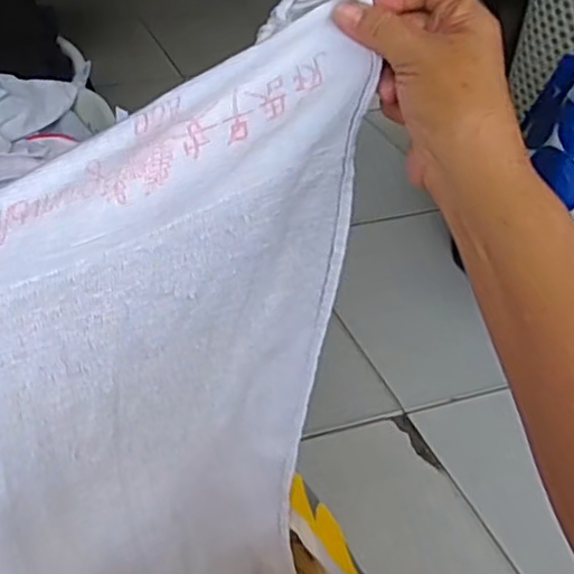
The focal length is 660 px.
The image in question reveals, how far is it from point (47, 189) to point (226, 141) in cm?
9.6

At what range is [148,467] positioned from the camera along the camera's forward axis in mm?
499

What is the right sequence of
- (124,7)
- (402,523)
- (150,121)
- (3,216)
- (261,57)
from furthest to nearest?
1. (124,7)
2. (402,523)
3. (261,57)
4. (150,121)
5. (3,216)

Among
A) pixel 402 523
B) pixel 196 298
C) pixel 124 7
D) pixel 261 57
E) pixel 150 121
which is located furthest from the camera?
pixel 124 7

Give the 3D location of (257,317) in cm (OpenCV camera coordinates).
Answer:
(-2.1, 1.7, 43.4)

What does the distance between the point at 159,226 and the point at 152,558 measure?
13.01 inches

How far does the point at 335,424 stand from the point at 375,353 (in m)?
0.15

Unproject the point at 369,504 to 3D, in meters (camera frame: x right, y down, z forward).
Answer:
(0.088, 0.256, 0.910)

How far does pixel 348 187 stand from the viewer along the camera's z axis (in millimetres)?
385

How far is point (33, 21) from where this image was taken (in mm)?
904

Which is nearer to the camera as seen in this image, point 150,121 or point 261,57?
point 150,121

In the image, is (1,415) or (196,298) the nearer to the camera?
(1,415)

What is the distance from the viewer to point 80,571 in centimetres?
47.4

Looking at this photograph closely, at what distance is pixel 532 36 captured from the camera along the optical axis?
54.84 inches

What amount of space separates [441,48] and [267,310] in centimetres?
18.9

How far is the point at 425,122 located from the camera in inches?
12.83

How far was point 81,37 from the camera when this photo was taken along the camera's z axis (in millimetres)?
1644

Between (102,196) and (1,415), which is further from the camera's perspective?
(1,415)

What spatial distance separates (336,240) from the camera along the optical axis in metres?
0.41

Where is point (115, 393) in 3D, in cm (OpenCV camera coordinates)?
(-10.5, 6.3, 40.3)

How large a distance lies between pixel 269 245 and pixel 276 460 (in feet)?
0.65

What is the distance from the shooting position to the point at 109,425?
42.3 centimetres

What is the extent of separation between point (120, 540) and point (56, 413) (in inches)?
6.74
